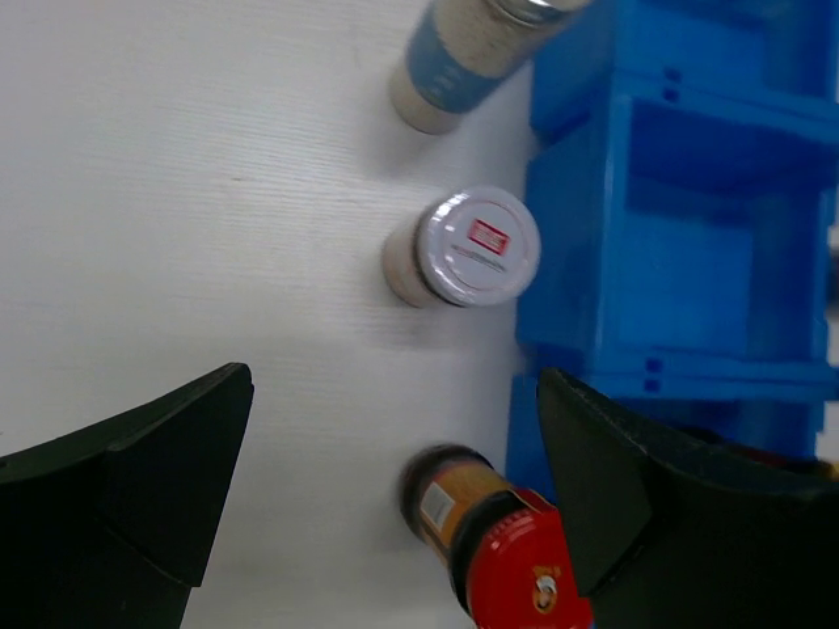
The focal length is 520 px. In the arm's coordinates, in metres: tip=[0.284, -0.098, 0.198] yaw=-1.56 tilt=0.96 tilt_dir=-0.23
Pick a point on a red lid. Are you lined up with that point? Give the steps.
Red lid: at (519, 582)
Spot straight below the gripper: (311, 354)
Gap right in the image ~ 0.072 m
Gap up in the image ~ -0.093 m
Image right, in the arm's axes = (cos(yaw), sin(yaw)) = (cos(-1.56), sin(-1.56)) = (0.011, -1.000)
Image up, in the arm's axes = (-sin(yaw), cos(yaw)) = (1.000, 0.011)
Move = gap right * image right + gap up * image up = 0.072 * (0.011, -1.000) + (-0.093) * (1.000, 0.011) = (-0.092, -0.073) m
Goal = tip + move = (0.284, -0.098) + (-0.092, -0.073) = (0.192, -0.171) m
Length of the move = sqrt((-0.092)**2 + (-0.073)**2) = 0.117 m
Lined up (within 0.02 m)? 0.117 >= 0.02, so no
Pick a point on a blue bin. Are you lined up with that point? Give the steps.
Blue bin: at (683, 206)
Spot straight below the gripper: (311, 354)
Gap right in the image ~ 0.284 m
Gap up in the image ~ 0.113 m
Image right, in the arm's axes = (cos(yaw), sin(yaw)) = (cos(-1.56), sin(-1.56)) = (0.011, -1.000)
Image up, in the arm's axes = (-sin(yaw), cos(yaw)) = (1.000, 0.011)
Move = gap right * image right + gap up * image up = 0.284 * (0.011, -1.000) + 0.113 * (1.000, 0.011) = (0.116, -0.283) m
Goal = tip + move = (0.284, -0.098) + (0.116, -0.283) = (0.400, -0.381) m
Length of the move = sqrt(0.116**2 + (-0.283)**2) = 0.306 m
Lined up (within 0.02 m)? 0.306 >= 0.02, so no
